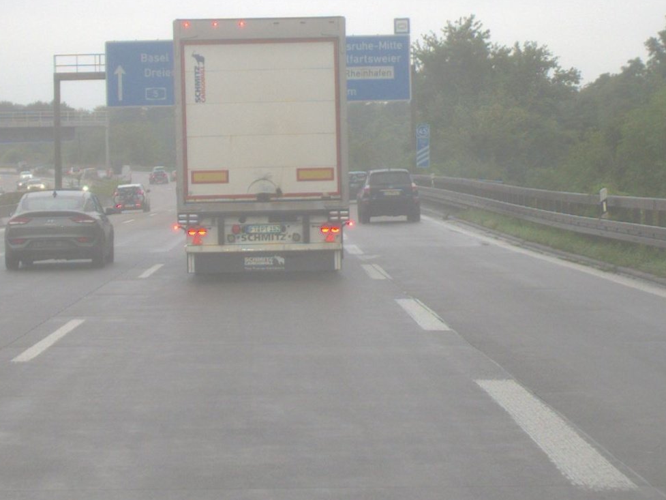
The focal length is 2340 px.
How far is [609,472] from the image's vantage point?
12171mm

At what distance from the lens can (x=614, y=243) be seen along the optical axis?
4265 centimetres

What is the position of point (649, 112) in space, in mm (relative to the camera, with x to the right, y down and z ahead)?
(10383, -4477, 76520)

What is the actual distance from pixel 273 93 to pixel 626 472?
73.1 ft

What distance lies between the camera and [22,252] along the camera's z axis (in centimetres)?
4073

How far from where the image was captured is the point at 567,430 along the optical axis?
14.2 m

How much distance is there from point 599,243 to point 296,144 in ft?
35.2

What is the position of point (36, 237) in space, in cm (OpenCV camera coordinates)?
(-512, -23, 4029)

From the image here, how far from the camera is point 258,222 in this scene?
34.3 meters

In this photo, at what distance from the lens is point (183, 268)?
112ft

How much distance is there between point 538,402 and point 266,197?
18453 millimetres

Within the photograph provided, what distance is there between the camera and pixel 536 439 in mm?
13673

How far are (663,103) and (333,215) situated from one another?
33.3 meters

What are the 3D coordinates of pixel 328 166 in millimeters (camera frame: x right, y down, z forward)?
(-69, -1219, 34216)

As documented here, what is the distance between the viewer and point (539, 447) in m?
13.3

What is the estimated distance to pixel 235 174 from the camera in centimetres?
3418
